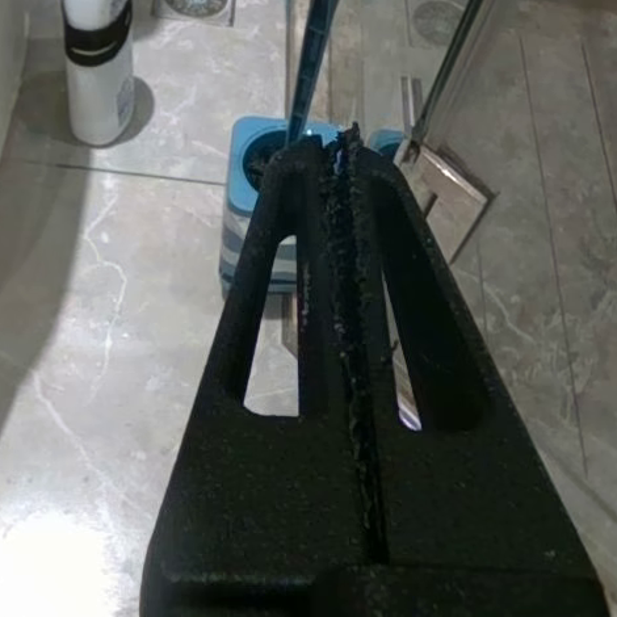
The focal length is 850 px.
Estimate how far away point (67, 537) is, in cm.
63.6
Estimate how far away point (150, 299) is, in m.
0.765
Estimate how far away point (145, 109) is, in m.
0.875
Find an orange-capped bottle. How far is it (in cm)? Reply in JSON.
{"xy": [99, 26], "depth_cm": 69.4}
